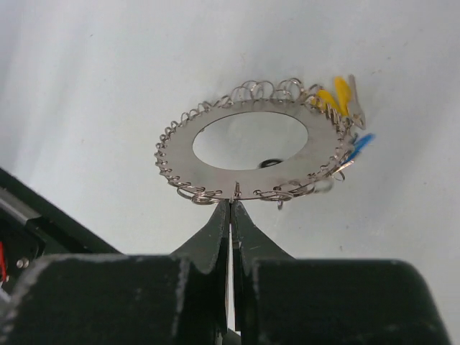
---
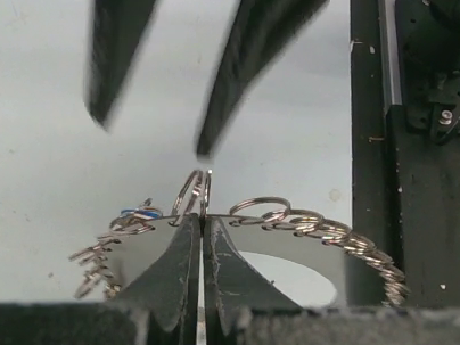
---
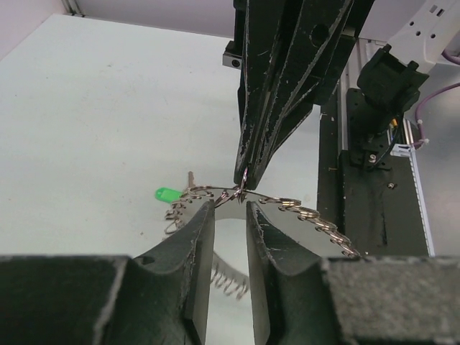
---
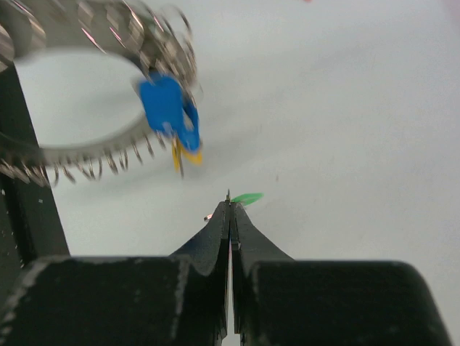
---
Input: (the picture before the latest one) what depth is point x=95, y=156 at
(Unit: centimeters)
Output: Looks like 47.5 cm.
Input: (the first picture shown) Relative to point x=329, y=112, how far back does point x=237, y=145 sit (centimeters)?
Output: I'd say 3.8 cm.
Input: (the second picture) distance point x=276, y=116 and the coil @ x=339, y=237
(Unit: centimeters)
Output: Just about 30.3 cm.
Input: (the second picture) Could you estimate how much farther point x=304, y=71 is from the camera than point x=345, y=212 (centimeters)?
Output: My estimate is 8.2 cm.
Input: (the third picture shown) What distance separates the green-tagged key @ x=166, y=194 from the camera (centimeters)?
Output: The camera is 43.7 cm from the green-tagged key @ x=166, y=194.
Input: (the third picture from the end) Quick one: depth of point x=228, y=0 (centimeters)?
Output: Point x=228, y=0 sits about 53.9 cm away.
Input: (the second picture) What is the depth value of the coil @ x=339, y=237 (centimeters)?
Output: 16.5 cm.
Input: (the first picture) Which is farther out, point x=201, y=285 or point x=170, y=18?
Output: Point x=170, y=18 sits farther back.
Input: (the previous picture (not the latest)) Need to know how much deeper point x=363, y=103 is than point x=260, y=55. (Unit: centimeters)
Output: Around 36.2 cm deeper.
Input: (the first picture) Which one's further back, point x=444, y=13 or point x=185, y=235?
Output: Point x=185, y=235 is farther.
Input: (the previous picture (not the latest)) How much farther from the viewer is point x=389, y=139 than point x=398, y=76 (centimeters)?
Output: 11.0 cm farther.
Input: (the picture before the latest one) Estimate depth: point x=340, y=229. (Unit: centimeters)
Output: About 42.3 cm from the camera.
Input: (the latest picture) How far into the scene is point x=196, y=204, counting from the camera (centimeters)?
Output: Point x=196, y=204 sits about 33.4 cm away.
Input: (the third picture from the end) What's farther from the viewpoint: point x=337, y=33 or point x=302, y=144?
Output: Point x=337, y=33 is deeper.
